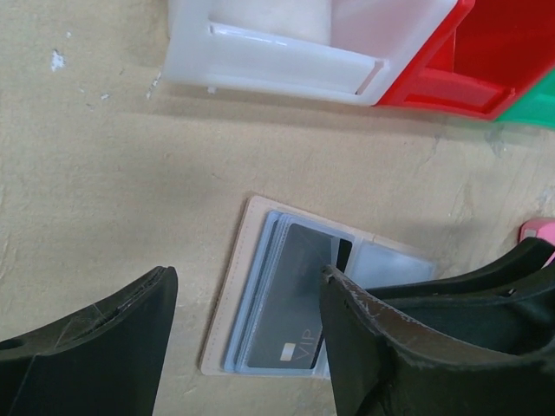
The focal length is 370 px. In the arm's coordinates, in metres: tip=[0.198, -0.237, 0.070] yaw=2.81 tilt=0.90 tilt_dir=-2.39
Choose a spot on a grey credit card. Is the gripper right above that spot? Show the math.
Grey credit card: at (286, 337)
Where the gripper would land: (194, 251)
Gap right in the picture ≈ 0.055 m
Gap up in the picture ≈ -0.054 m
Picture right, in the arm's axes = (cos(yaw), sin(yaw)) = (cos(2.81), sin(2.81)) = (-0.946, 0.326)
Picture up, in the arm's axes = (-sin(yaw), cos(yaw)) = (-0.326, -0.946)
Move = gap right · picture right + gap up · picture up = 0.055 · (-0.946, 0.326) + (-0.054) · (-0.326, -0.946) = (-0.034, 0.069) m
Target = tip + move = (0.198, -0.237) + (-0.034, 0.069) = (0.164, -0.168) m
Length of the move = √((-0.034)² + 0.069²) = 0.077 m
Lined up (within 0.02 m)? 0.077 ≥ 0.02, so no
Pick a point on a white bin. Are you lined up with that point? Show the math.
White bin: at (223, 55)
Where the gripper would land: (194, 251)
Gap right in the picture ≈ -0.003 m
Gap up in the picture ≈ 0.089 m
Picture right, in the arm's axes = (cos(yaw), sin(yaw)) = (cos(2.81), sin(2.81)) = (-0.946, 0.326)
Picture up, in the arm's axes = (-sin(yaw), cos(yaw)) = (-0.326, -0.946)
Move = gap right · picture right + gap up · picture up = -0.003 · (-0.946, 0.326) + 0.089 · (-0.326, -0.946) = (-0.026, -0.085) m
Target = tip + move = (0.198, -0.237) + (-0.026, -0.085) = (0.172, -0.322) m
Length of the move = √((-0.026)² + (-0.085)²) = 0.089 m
Lined up (within 0.02 m)? 0.089 ≥ 0.02, so no
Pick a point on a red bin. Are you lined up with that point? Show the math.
Red bin: at (501, 41)
Where the gripper would land: (194, 251)
Gap right in the picture ≈ 0.206 m
Gap up in the picture ≈ 0.138 m
Picture right, in the arm's axes = (cos(yaw), sin(yaw)) = (cos(2.81), sin(2.81)) = (-0.946, 0.326)
Picture up, in the arm's axes = (-sin(yaw), cos(yaw)) = (-0.326, -0.946)
Move = gap right · picture right + gap up · picture up = 0.206 · (-0.946, 0.326) + 0.138 · (-0.326, -0.946) = (-0.240, -0.063) m
Target = tip + move = (0.198, -0.237) + (-0.240, -0.063) = (-0.042, -0.300) m
Length of the move = √((-0.240)² + (-0.063)²) = 0.248 m
Lined up (within 0.02 m)? 0.248 ≥ 0.02, so no
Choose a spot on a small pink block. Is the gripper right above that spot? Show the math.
Small pink block: at (552, 229)
Where the gripper would land: (194, 251)
Gap right in the picture ≈ 0.355 m
Gap up in the picture ≈ -0.003 m
Picture right, in the arm's axes = (cos(yaw), sin(yaw)) = (cos(2.81), sin(2.81)) = (-0.946, 0.326)
Picture up, in the arm's axes = (-sin(yaw), cos(yaw)) = (-0.326, -0.946)
Move = gap right · picture right + gap up · picture up = 0.355 · (-0.946, 0.326) + (-0.003) · (-0.326, -0.946) = (-0.335, 0.119) m
Target = tip + move = (0.198, -0.237) + (-0.335, 0.119) = (-0.137, -0.118) m
Length of the move = √((-0.335)² + 0.119²) = 0.356 m
Lined up (within 0.02 m)? 0.356 ≥ 0.02, so no
